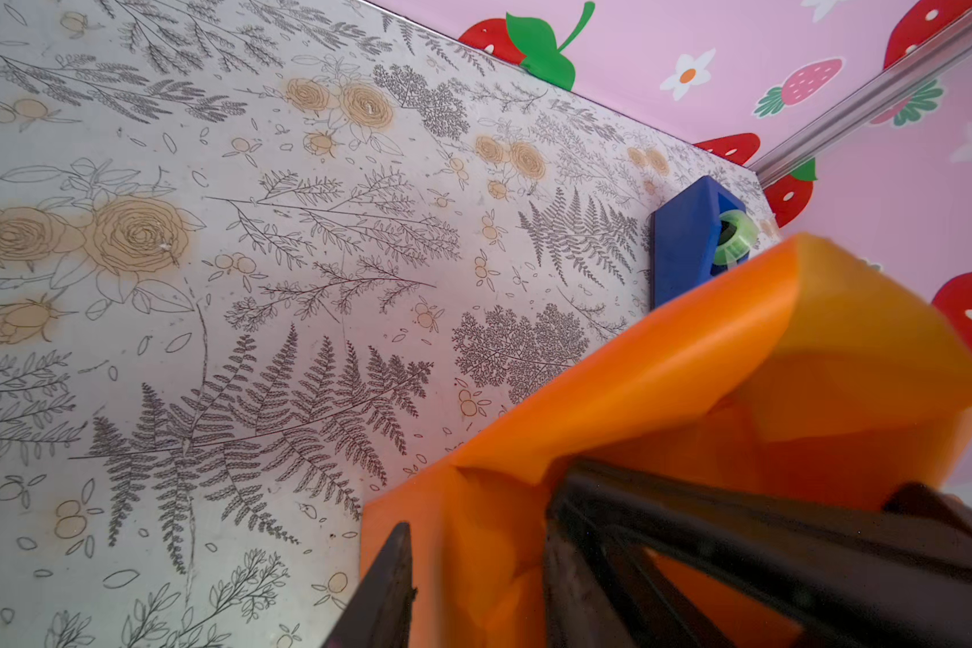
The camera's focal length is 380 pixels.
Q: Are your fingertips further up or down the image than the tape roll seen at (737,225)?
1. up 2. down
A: 2
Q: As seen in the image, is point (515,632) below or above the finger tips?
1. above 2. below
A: 2
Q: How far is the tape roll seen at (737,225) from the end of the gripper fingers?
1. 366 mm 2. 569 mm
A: 1
